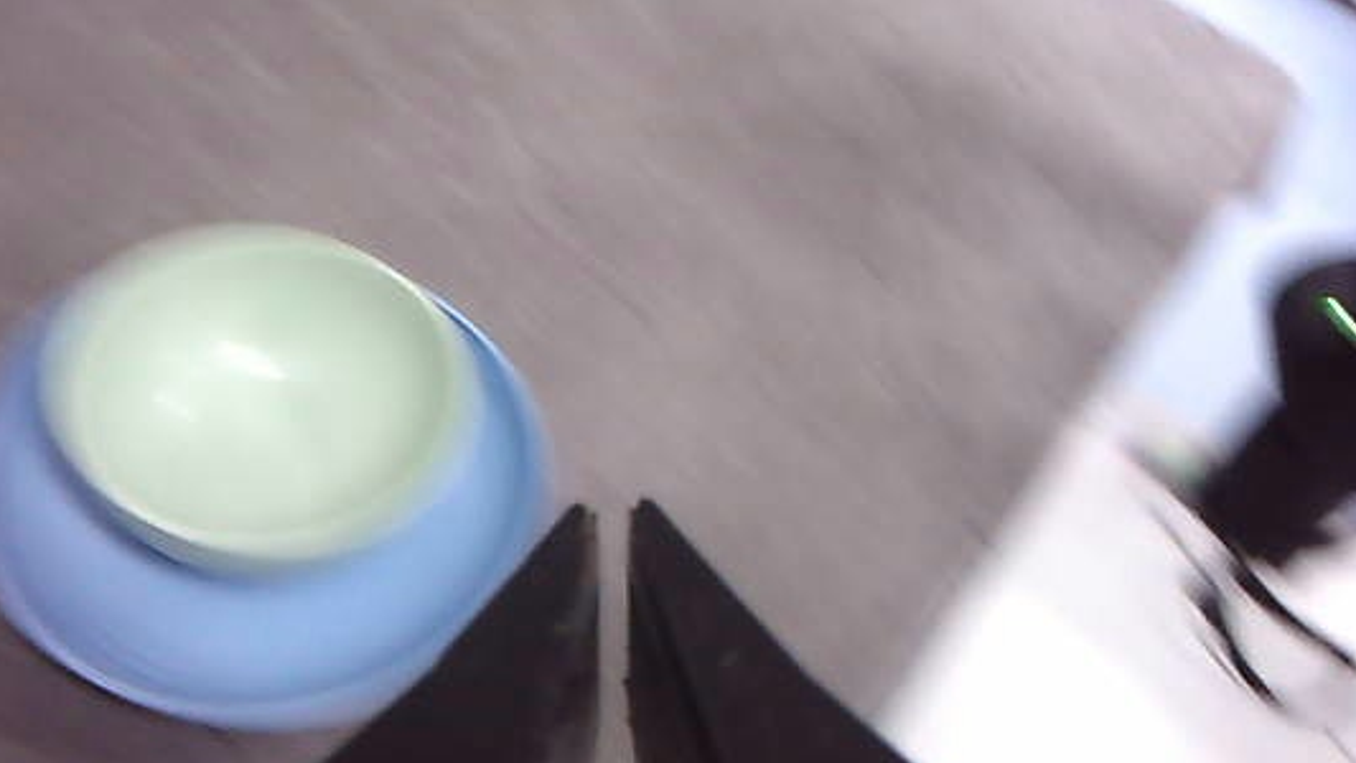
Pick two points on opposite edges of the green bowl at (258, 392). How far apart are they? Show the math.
Actual span ~ 13.6 cm
Edges: (126, 520), (382, 265)
Span in the image = sqrt((382 - 126)**2 + (520 - 265)**2) = 361 px
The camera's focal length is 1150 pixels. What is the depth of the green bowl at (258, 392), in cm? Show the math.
Depth = focal length * actual span / span in the image = 1150 * 13.6 / 361 = 43.3 cm
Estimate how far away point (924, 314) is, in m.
0.606
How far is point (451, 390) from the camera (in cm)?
44.1
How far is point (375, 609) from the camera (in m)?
0.415
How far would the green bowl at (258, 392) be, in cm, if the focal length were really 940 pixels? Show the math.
Depth = focal length * actual span / span in the image = 940 * 13.6 / 361 = 35.4 cm
